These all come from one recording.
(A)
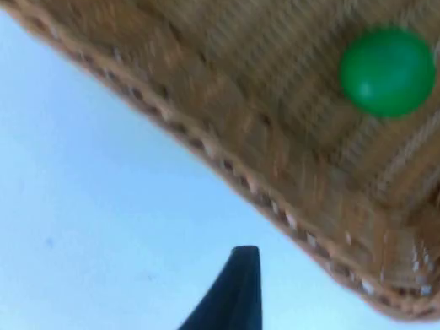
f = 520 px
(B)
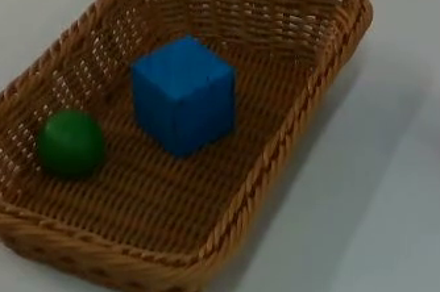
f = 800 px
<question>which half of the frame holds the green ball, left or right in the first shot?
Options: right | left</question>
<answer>right</answer>
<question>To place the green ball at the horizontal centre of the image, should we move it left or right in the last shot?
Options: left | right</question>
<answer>right</answer>
